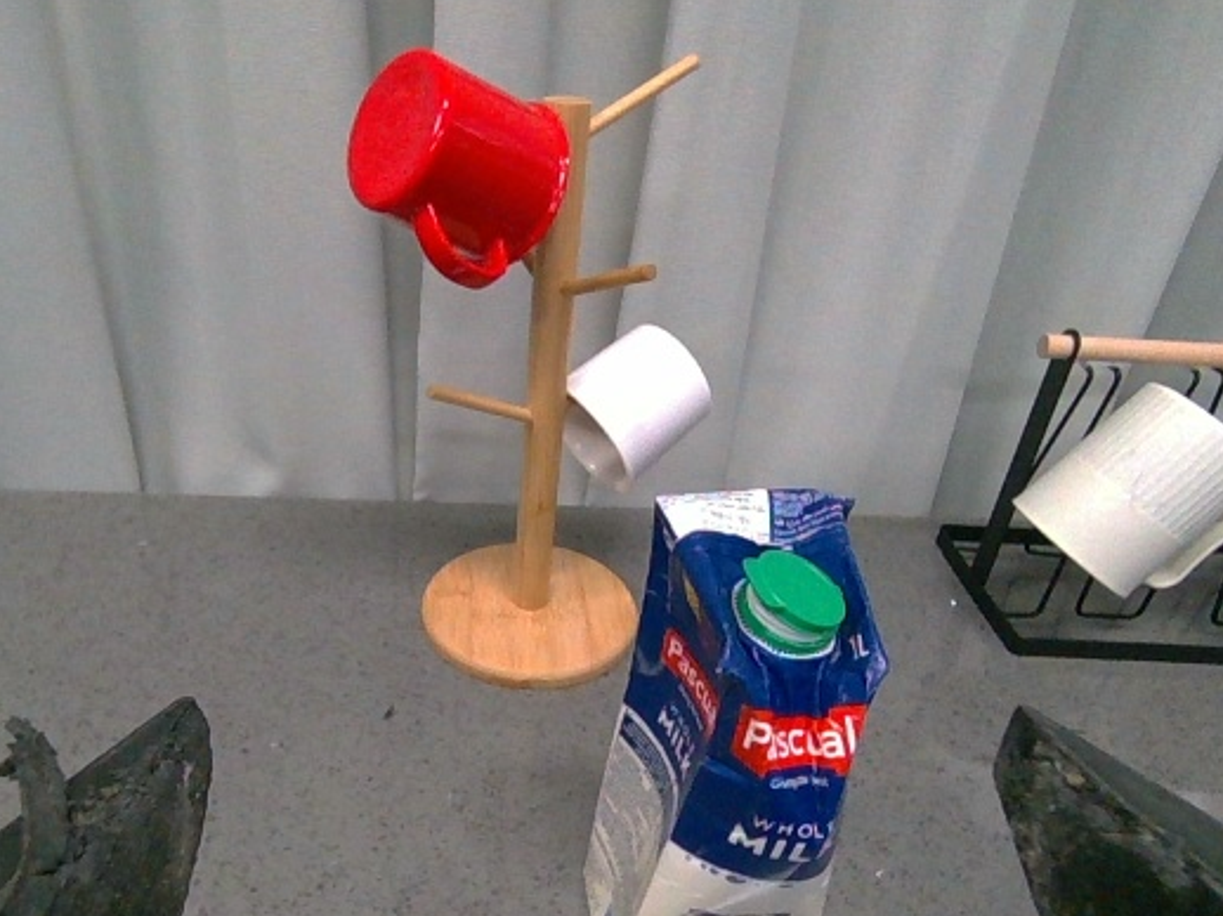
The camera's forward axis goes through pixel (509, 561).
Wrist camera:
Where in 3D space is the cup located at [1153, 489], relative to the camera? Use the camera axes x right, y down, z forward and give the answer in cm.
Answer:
34.7, -3.9, 50.3
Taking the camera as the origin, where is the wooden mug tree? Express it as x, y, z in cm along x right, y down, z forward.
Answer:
1.2, 2.9, 56.3
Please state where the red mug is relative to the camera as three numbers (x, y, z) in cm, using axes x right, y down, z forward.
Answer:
-2.1, -16.0, 37.1
